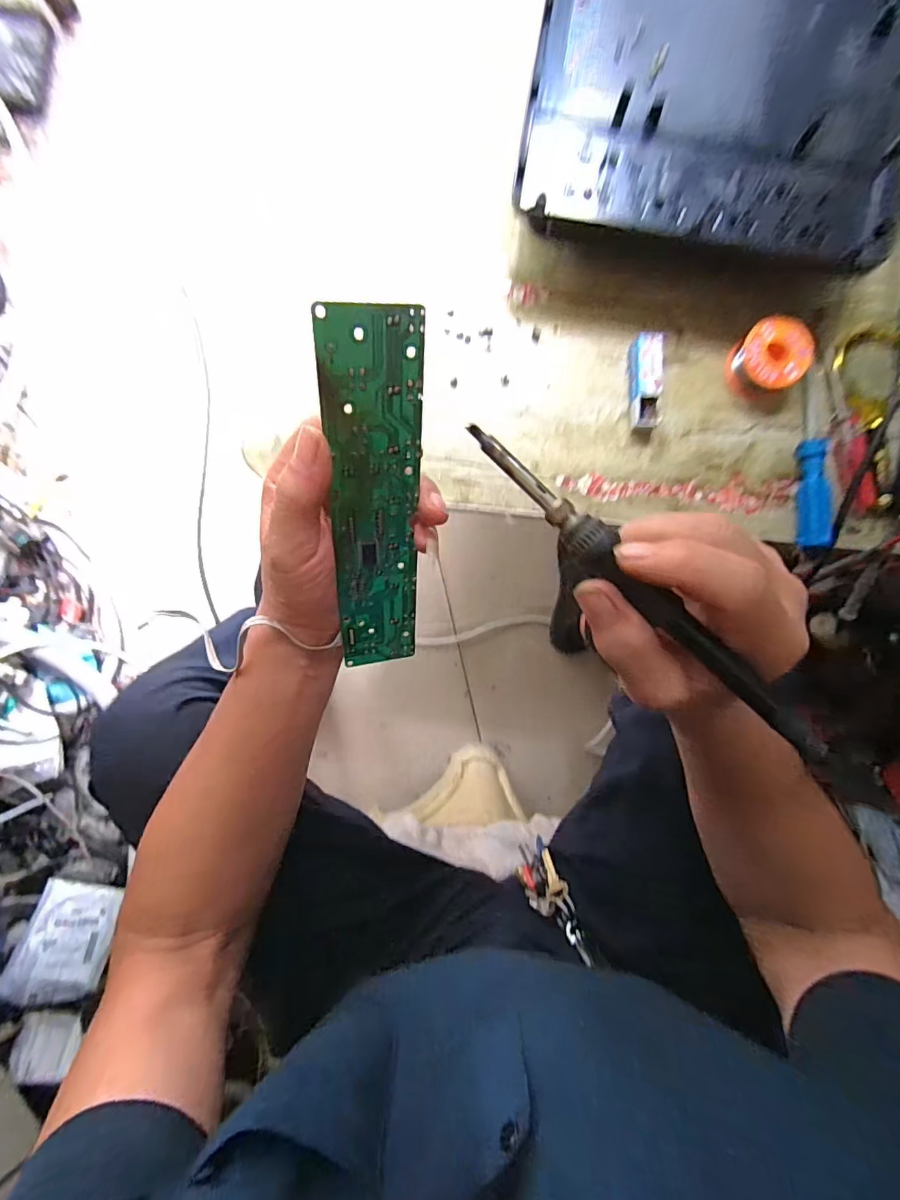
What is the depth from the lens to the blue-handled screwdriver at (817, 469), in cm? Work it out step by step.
Edge pixels: (815, 365), (815, 551)
Real size parallel to the image plane ≈ 15.6 cm
Apparent size = 551 - 365 = 186 px
Focal length ≈ 500 px
Depth = focal length × real size / apparent size = 500 × 15.6 / 186 = 41.9 cm
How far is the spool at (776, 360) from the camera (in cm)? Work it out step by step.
Edge pixels: (728, 355), (816, 355)
Real size parallel to the image plane ≈ 7.2 cm
Apparent size = 816 - 728 = 88 px
Depth = focal length × real size / apparent size = 500 × 7.2 / 88 = 40.9 cm
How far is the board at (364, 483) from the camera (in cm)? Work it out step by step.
Edge pixels: (362, 302), (362, 666)
Real size parallel to the image plane ≈ 19.4 cm
Apparent size = 666 - 302 = 364 px
Depth = focal length × real size / apparent size = 500 × 19.4 / 364 = 26.6 cm
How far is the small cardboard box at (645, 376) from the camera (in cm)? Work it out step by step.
Edge pixels: (646, 332), (645, 431)
Real size parallel to the image plane ≈ 8.3 cm
Apparent size = √((646 - 645)² + (431 - 332)²) = 99 px
Depth = focal length × real size / apparent size = 500 × 8.3 / 99 = 41.9 cm
